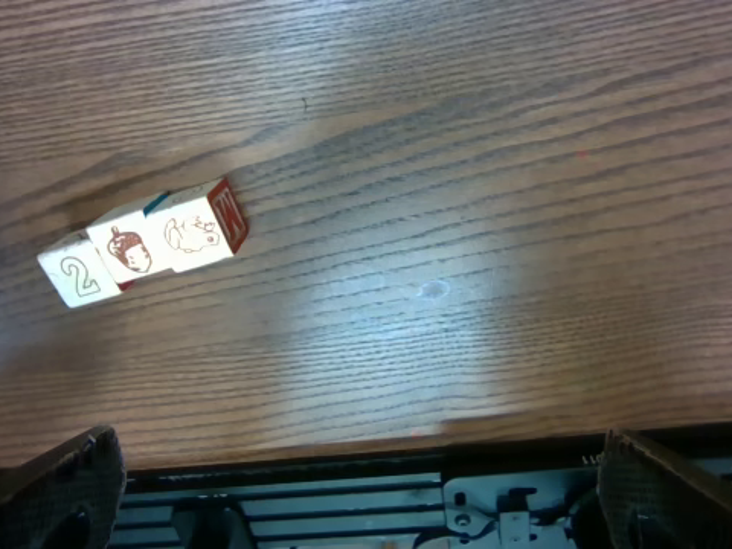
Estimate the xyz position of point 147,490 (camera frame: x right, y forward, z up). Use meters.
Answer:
(-0.144, 0.322, -0.142)

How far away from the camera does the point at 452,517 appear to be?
0.309 meters

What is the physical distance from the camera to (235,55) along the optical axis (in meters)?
0.211

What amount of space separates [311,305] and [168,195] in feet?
0.297

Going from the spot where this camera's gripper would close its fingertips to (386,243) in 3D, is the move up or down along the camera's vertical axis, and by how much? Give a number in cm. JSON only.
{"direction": "up", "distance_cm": 5.0}

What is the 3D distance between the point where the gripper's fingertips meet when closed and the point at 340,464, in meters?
0.237

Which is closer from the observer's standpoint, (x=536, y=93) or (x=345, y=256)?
(x=536, y=93)

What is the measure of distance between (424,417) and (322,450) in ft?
0.229

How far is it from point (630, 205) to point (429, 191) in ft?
0.310

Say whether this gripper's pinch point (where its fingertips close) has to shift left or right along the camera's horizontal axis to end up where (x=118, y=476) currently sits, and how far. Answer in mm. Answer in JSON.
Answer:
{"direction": "left", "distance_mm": 46}

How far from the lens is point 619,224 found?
237mm

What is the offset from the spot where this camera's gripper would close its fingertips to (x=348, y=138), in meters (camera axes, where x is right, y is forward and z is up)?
(-0.006, 0.130, 0.097)

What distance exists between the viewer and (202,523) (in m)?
0.321

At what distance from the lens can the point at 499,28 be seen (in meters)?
0.202

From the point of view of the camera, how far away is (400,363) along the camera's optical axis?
28.0 cm

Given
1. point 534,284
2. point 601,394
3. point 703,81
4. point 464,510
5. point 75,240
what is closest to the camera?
point 703,81

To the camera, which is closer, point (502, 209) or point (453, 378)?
point (502, 209)

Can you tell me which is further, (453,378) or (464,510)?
(464,510)

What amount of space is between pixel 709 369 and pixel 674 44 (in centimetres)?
17.4

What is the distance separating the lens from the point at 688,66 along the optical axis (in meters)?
0.205

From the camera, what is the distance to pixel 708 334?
262 millimetres

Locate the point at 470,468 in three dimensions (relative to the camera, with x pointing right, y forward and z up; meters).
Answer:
(0.062, 0.294, -0.115)

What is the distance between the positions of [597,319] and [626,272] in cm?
2.9

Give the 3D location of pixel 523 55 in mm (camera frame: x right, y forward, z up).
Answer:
(66, 206, 91)

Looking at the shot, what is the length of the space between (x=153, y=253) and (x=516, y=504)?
24.6cm

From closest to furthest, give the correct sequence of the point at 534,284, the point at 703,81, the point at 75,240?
the point at 703,81, the point at 75,240, the point at 534,284

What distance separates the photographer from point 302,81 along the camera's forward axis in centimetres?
21.4
